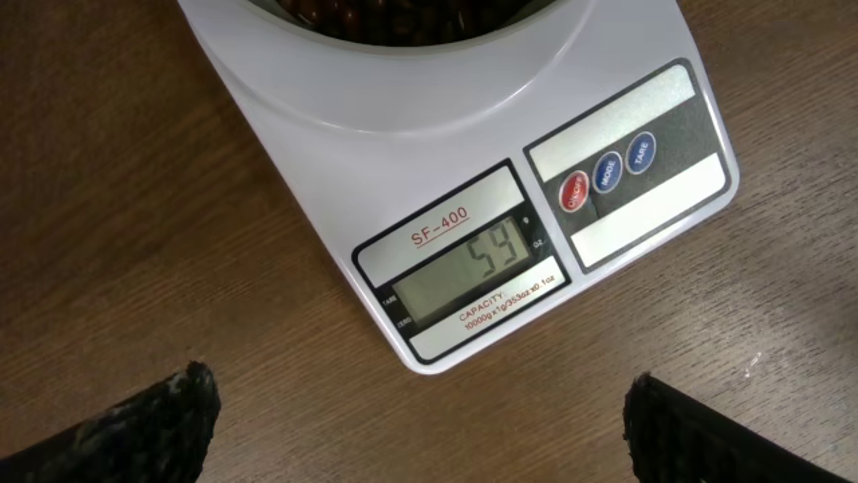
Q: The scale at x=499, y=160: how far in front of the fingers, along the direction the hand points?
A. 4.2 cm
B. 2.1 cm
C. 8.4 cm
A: C.
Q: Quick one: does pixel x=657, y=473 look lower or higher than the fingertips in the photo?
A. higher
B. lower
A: B.
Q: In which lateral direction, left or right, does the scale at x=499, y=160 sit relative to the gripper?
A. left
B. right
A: B.
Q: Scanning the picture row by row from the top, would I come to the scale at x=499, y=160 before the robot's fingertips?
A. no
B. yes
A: B.
